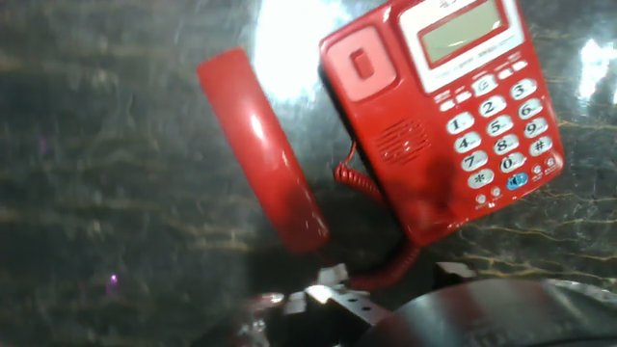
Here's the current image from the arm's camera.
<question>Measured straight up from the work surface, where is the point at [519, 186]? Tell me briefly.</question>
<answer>It's 33 mm up.</answer>
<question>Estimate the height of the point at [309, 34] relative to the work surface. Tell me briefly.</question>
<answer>It's 0 mm up.</answer>
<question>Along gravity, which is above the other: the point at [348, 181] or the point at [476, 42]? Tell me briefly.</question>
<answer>It's the point at [476, 42].</answer>
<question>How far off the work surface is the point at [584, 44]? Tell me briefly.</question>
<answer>It's 0 mm up.</answer>
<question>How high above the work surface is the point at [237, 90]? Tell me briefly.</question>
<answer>It's 35 mm up.</answer>
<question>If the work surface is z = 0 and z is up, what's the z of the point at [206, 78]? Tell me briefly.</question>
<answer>It's 30 mm up.</answer>
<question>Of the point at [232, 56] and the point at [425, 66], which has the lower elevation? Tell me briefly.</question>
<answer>The point at [232, 56] is lower.</answer>
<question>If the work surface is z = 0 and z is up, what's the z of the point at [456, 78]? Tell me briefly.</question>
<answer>It's 57 mm up.</answer>
